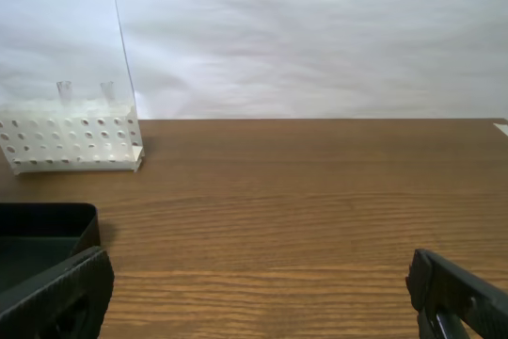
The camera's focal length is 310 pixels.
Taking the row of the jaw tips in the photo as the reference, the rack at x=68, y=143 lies above it.
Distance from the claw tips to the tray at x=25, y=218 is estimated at 340 millimetres.
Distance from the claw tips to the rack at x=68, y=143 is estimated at 436 millimetres.
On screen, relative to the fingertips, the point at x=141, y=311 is lower.
